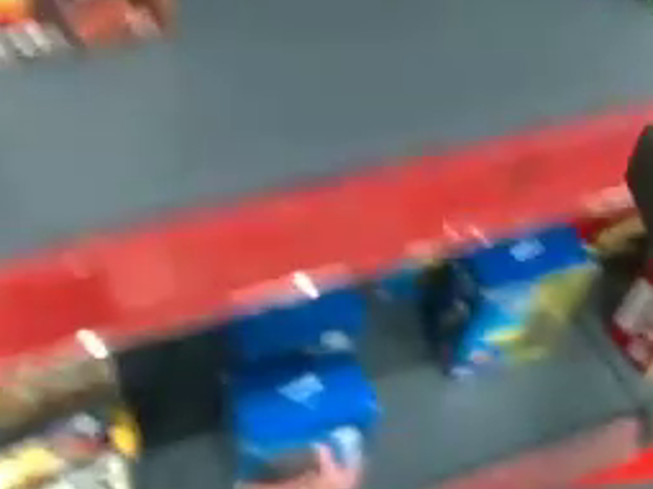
### What's the difference between how far the surface at x=423, y=349 is and how far the surface at x=393, y=70 is from the camera?
(A) 0.641 m
(B) 0.405 m
(B) 0.405 m

### Find out if the surface at x=377, y=444 is farther than 0.3 m from the camera
(A) Yes
(B) No
(A) Yes

### the surface at x=413, y=449 vs the surface at x=536, y=144, which is further away
(A) the surface at x=413, y=449
(B) the surface at x=536, y=144
(A) the surface at x=413, y=449

### What's the distance between the surface at x=377, y=444 and the surface at x=393, y=70?
(A) 0.421 m
(B) 0.262 m
(A) 0.421 m

